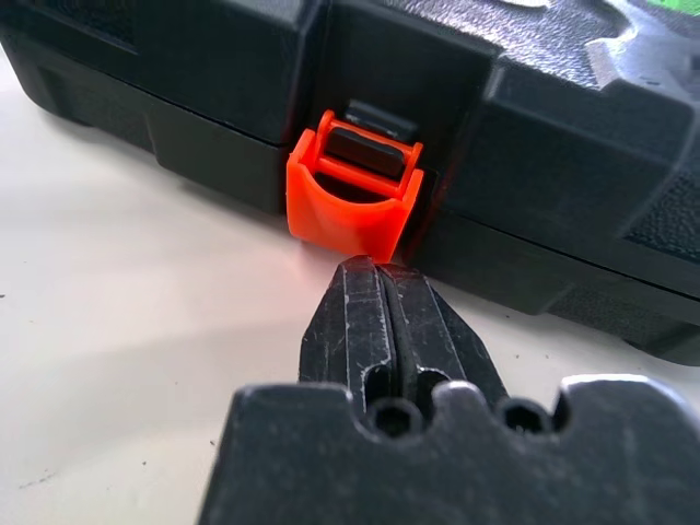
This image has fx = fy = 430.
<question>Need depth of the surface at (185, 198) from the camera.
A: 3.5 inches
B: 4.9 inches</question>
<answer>B</answer>
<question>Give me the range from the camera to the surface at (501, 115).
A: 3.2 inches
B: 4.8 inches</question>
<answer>A</answer>
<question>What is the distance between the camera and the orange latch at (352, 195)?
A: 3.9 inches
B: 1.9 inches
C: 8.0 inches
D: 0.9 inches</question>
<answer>A</answer>
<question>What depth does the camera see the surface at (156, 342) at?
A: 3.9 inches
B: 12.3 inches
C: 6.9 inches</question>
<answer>A</answer>
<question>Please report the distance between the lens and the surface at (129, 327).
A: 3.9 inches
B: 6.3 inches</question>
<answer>A</answer>
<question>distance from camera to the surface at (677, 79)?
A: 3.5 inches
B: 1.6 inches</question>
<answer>A</answer>
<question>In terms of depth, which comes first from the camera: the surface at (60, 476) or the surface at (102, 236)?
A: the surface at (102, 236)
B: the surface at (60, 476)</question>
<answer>B</answer>
